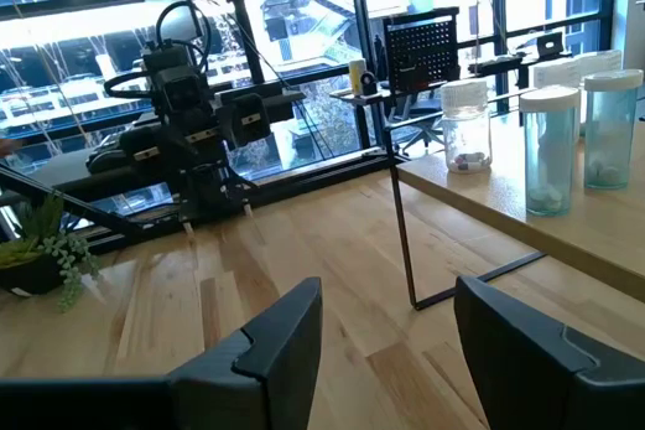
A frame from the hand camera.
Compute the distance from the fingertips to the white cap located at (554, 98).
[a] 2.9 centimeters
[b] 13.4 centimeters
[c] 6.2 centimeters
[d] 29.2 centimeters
[b]

